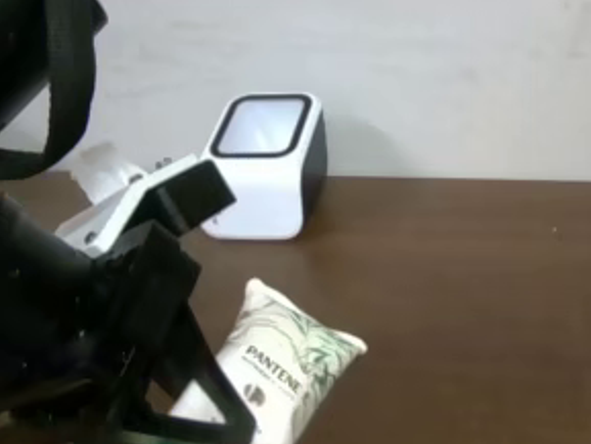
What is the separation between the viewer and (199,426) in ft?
0.896

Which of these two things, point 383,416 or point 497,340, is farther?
point 497,340

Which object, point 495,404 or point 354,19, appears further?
point 354,19

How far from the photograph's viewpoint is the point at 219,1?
63.2 cm

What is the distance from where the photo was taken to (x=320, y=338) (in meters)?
0.347

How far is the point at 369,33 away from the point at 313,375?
0.363 m

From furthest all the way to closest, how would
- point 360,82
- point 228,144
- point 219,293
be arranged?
point 360,82 → point 228,144 → point 219,293

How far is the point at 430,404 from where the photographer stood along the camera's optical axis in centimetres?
35.3

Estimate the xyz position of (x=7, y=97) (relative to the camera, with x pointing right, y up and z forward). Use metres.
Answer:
(-0.085, 0.037, 0.223)

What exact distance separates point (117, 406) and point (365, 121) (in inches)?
17.59

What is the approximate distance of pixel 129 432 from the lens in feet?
0.792

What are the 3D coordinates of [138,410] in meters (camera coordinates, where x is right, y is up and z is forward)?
(-0.053, -0.066, 0.243)

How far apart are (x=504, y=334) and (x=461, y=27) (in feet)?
0.946

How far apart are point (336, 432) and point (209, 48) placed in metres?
0.425

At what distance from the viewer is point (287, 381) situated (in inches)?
12.56

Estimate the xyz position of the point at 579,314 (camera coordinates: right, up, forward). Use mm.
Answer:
(183, -59, 402)

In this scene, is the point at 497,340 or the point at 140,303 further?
the point at 497,340

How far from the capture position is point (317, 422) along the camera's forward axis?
0.359 m

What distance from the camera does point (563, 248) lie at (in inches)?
18.91

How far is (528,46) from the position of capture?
54.7 cm

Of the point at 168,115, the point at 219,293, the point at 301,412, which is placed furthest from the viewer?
the point at 168,115

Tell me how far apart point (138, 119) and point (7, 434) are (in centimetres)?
50.1

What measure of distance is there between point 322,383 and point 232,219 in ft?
0.817
